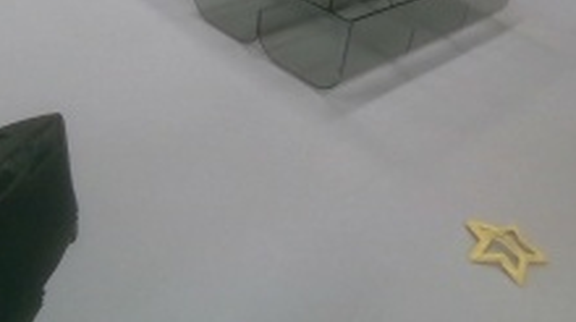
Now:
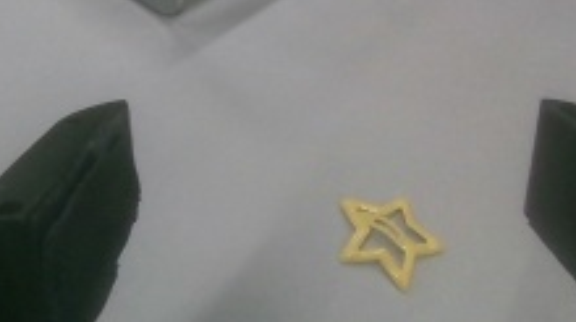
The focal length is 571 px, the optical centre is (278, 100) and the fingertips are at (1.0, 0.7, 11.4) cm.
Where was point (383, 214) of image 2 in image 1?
[501, 232]
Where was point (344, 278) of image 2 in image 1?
[470, 272]
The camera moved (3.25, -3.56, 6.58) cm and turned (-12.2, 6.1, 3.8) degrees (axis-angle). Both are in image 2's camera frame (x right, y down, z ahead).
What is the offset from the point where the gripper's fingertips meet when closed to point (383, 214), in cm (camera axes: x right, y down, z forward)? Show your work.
In image 1: (501, 232)
Lens distortion: small
Corrected for the turn = (501, 232) rotated by (12.2, -6.1, -3.8) degrees = (433, 94)
Disparity in y = 94 - 214 = -120 px
Pixels from centre = 94 - 100 = -6 px
Depth = (focal length · move down - pixels from centre · move ahead) / disparity = (571 · (-3.56) - (-6) · 6.58) / (-120) = (-2032.76 - (-39.48)) / (-120) = -1993.28 / (-120) = 16.6 cm
Right of the camera = (x - centre x) · depth / focal length = (383 - 278) · 16.6 / 571 = 3.1 cm
Down from the camera = (y - centre y) · depth / focal length = (214 - 100) · 16.6 / 571 = 3.3 cm
Offset = (right, down, depth) - fingertips = (3.1, 3.3, 16.6) - (1.0, 0.7, 11.4) = (2.1, 2.6, 5.2) cm
Would the fingertips close on that exact spot? no
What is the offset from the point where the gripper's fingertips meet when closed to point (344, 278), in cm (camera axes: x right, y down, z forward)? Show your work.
In image 1: (470, 272)
Lens distortion: small
Corrected for the turn = (470, 272) rotated by (12.2, -6.1, -3.8) degrees = (405, 132)
Disparity in y = 132 - 278 = -146 px
Pixels from centre = 132 - 100 = 32 px
Depth = (focal length · move down - pixels from centre · move ahead) / disparity = (571 · (-3.56) - 32 · 6.58) / (-146) = (-2032.76 - 210.56) / (-146) = -2243.32 / (-146) = 15.4 cm
Right of the camera = (x - centre x) · depth / focal length = (344 - 278) · 15.4 / 571 = 1.8 cm
Down from the camera = (y - centre y) · depth / focal length = (278 - 100) · 15.4 / 571 = 4.8 cm
Offset = (right, down, depth) - fingertips = (1.8, 4.8, 15.4) - (1.0, 0.7, 11.4) = (0.8, 4.1, 4.0) cm
Would the fingertips close on that exact spot? no
